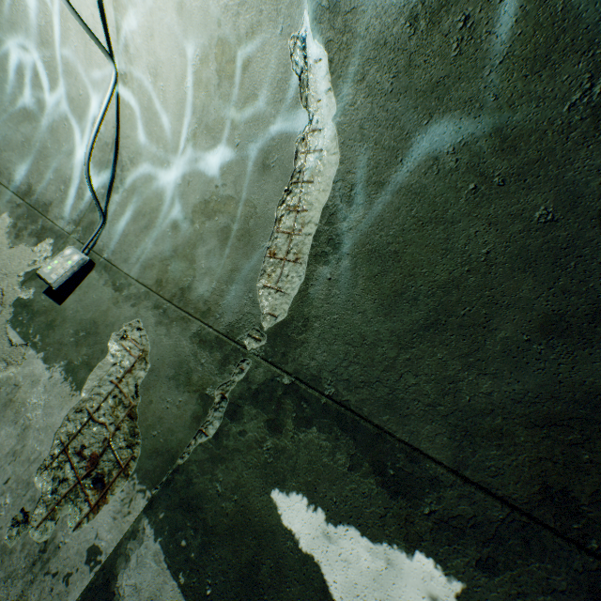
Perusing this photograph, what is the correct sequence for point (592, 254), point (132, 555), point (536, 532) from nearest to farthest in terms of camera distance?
1. point (536, 532)
2. point (592, 254)
3. point (132, 555)

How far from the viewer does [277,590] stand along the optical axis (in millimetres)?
1108

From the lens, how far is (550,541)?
2.81 ft

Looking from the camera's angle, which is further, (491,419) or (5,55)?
(5,55)

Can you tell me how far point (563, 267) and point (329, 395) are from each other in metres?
1.01

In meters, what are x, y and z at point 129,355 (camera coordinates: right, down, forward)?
(-1.31, 0.42, 2.29)

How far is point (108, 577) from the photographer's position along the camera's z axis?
141cm

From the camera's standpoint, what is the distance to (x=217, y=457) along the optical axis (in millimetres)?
1531

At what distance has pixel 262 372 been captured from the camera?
5.48ft

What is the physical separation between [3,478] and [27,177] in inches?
117

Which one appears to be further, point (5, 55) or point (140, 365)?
point (5, 55)

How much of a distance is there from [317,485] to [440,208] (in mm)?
1260

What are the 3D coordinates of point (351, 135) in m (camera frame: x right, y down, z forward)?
(0.26, -0.83, 1.52)

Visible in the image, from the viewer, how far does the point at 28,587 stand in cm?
154

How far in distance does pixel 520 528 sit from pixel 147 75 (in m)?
3.57

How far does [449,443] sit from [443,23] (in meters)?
1.59

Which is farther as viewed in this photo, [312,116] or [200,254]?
[200,254]

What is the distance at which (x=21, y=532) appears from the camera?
1.75 metres

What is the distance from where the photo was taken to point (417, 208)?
4.35 feet

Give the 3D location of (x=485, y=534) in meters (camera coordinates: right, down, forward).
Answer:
(0.57, 0.73, 0.93)

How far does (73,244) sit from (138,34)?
198cm

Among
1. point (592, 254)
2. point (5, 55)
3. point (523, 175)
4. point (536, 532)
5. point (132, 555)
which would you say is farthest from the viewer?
point (5, 55)

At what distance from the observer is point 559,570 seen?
2.71 feet
